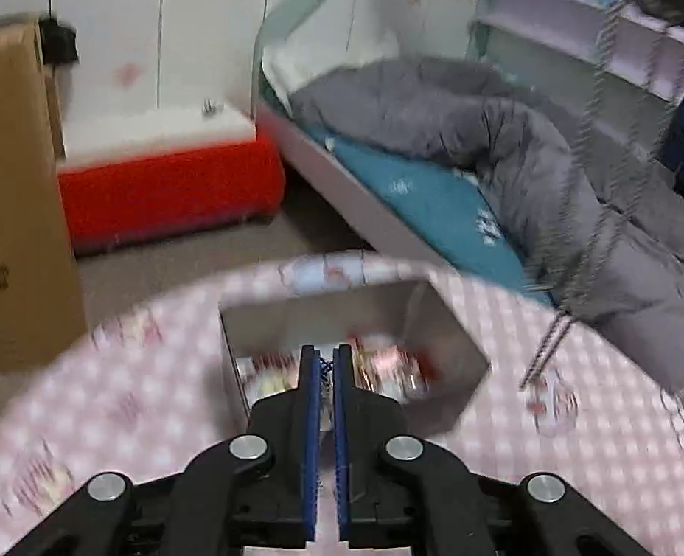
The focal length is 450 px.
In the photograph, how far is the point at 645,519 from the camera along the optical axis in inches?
9.56

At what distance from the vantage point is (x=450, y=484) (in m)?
0.069

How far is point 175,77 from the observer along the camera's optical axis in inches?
58.03

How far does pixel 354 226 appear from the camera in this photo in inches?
50.82

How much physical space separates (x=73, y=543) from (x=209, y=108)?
168.5cm

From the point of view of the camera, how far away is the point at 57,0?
105.8 centimetres

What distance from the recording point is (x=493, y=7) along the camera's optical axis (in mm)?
1898

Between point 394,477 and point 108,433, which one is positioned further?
point 108,433

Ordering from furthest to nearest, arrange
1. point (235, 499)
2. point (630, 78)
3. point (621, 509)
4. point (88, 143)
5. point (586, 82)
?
1. point (586, 82)
2. point (630, 78)
3. point (88, 143)
4. point (621, 509)
5. point (235, 499)

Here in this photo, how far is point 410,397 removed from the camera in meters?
0.238

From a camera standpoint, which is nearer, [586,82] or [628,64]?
[628,64]

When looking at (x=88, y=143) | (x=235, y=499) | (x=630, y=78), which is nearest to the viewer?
(x=235, y=499)

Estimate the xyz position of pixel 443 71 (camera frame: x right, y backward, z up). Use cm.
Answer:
(38.8, -156.3, 76.9)

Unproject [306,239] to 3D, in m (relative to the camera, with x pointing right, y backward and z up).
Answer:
(-0.130, -1.662, 0.142)

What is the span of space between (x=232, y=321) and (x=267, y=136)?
135.0 cm

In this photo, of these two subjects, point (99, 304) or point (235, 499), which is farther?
point (99, 304)

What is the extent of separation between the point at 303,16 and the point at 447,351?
5.428 ft

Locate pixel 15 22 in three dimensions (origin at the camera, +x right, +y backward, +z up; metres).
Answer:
(-0.994, -0.953, 0.759)

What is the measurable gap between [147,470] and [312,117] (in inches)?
52.45

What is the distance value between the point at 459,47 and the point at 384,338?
2.166 m

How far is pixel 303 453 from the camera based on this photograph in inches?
3.23

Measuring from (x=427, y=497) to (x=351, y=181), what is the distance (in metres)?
1.219

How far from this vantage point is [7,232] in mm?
810
